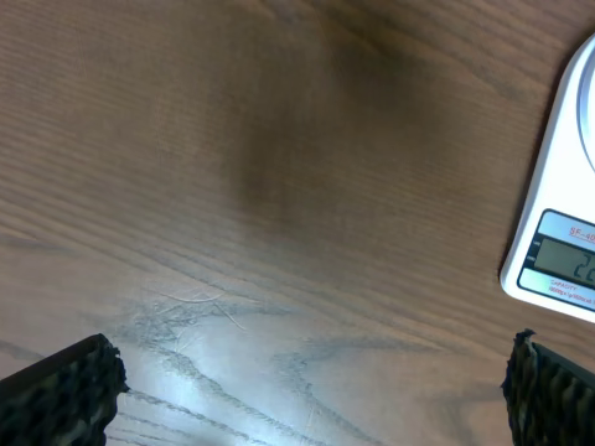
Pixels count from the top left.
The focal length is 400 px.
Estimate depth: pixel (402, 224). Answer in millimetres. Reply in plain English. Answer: Pixel (402, 224) lies at roughly 267 millimetres from the camera.
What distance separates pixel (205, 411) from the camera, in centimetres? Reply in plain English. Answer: Pixel (205, 411) sits 25.7 centimetres from the camera.
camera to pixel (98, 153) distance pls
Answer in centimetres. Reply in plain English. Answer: The camera sees pixel (98, 153) at a depth of 25.6 centimetres.
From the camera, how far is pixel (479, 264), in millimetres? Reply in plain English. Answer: The depth of pixel (479, 264) is 270 millimetres.
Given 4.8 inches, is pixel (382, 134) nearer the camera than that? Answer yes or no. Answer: no
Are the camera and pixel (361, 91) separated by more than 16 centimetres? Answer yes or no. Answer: yes
